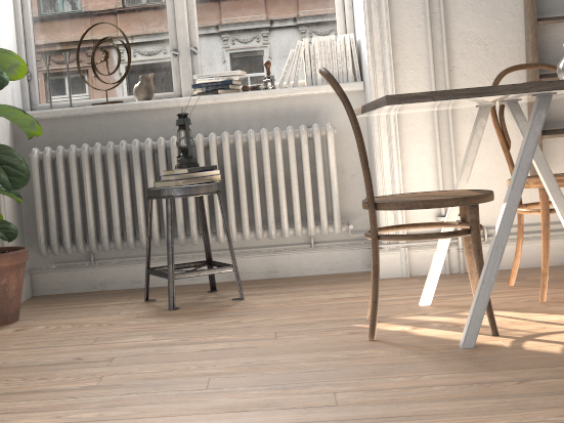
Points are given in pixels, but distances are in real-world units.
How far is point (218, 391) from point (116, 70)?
8.06 ft

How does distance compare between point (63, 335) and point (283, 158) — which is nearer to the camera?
point (63, 335)

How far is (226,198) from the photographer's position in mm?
4417

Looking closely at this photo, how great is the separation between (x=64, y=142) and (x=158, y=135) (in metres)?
0.48

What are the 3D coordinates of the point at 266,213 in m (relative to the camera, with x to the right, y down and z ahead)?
(-0.08, 0.01, 4.60)

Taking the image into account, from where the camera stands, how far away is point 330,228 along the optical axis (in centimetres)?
447

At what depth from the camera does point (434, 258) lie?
11.7ft

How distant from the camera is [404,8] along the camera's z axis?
4.26 meters

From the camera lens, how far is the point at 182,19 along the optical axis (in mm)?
4710

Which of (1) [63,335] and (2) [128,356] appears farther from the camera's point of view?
(1) [63,335]

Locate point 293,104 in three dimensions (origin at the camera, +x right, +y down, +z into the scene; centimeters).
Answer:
(5, -53, 456)

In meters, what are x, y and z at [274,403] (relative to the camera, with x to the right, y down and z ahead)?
(-0.02, 0.49, 2.37)

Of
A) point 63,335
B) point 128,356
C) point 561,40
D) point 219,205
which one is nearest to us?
point 128,356

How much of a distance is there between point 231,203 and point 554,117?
5.08 feet

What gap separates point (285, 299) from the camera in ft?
12.9

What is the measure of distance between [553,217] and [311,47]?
4.60 ft

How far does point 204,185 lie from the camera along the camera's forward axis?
393 cm

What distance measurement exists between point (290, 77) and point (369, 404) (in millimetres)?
2509

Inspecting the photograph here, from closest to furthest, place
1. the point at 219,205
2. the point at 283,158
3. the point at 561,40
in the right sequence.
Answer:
the point at 219,205 < the point at 561,40 < the point at 283,158

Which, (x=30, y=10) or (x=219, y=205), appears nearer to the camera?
(x=219, y=205)

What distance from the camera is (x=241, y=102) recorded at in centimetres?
456

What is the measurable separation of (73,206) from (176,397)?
2.13 m

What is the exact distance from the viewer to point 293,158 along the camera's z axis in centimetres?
439
